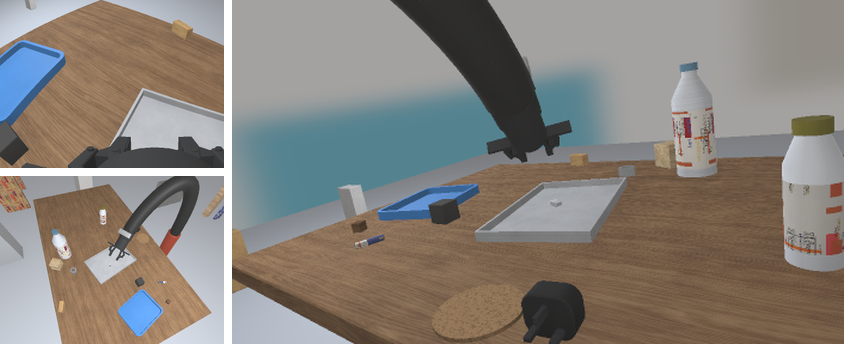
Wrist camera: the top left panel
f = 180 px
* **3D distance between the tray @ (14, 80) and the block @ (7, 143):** 15.4 cm.
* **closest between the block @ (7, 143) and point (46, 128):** The block @ (7, 143).
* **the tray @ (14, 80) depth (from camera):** 31.7 cm.
